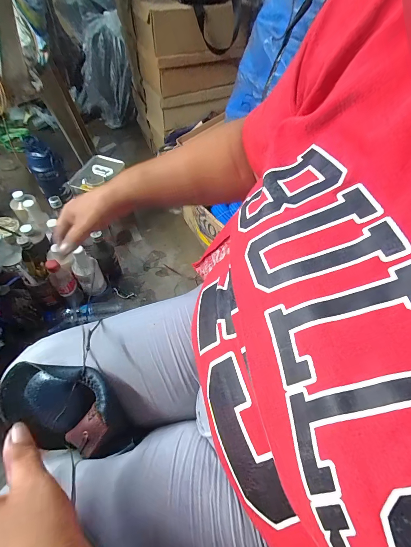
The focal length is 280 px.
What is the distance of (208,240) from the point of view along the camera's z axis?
0.891m

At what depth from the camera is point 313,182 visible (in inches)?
7.17

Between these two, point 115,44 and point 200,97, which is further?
point 115,44

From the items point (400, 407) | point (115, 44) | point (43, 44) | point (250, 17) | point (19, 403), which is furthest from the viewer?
point (115, 44)

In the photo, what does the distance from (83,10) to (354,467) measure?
1.723m

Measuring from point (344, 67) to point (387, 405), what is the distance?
0.625ft

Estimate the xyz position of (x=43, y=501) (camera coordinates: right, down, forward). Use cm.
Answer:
(-10.5, 14.8, 17.6)

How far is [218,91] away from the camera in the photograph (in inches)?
38.98

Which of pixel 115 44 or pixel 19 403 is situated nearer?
pixel 19 403

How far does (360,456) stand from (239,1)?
1.105 metres

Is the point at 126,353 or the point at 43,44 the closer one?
the point at 126,353

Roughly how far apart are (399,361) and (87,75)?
153.6 centimetres

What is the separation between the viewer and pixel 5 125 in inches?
47.73

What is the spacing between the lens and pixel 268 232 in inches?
7.34

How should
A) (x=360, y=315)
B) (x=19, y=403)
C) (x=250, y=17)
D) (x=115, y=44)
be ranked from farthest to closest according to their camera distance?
(x=115, y=44) > (x=250, y=17) > (x=19, y=403) > (x=360, y=315)

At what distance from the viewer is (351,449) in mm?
119

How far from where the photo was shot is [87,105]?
131.7 centimetres

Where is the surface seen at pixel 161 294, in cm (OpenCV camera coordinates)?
(-13.6, 6.8, 87.5)

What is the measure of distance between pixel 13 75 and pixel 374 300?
98.6 cm

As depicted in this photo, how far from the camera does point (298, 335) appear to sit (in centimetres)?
15.3

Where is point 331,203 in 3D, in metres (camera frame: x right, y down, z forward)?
(0.076, -0.041, 0.170)

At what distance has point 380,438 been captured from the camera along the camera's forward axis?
11.4cm
